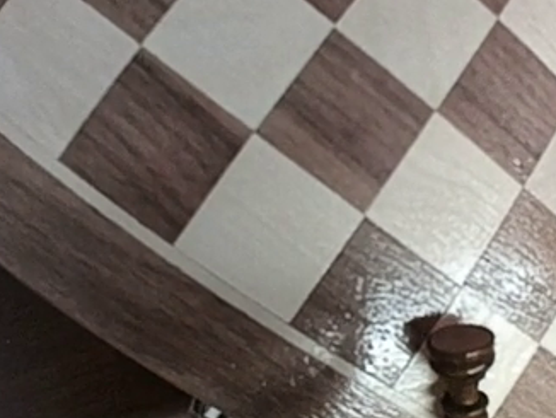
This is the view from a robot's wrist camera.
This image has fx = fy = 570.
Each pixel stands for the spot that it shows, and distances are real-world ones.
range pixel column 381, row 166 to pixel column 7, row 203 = 82 millimetres
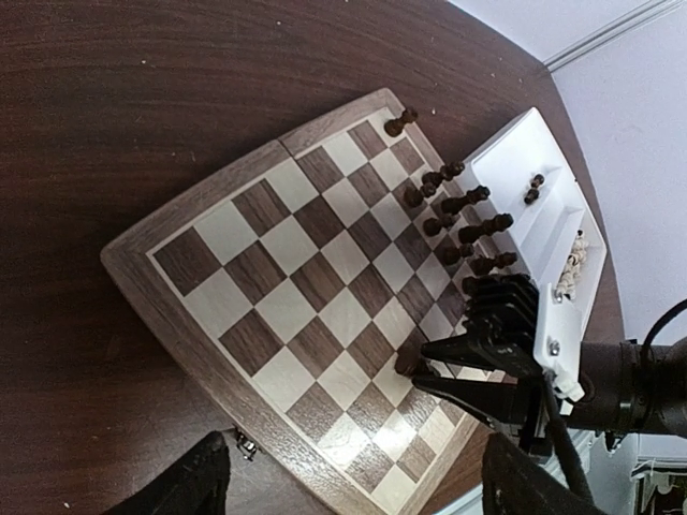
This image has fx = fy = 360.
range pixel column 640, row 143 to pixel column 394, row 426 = 817 millimetres
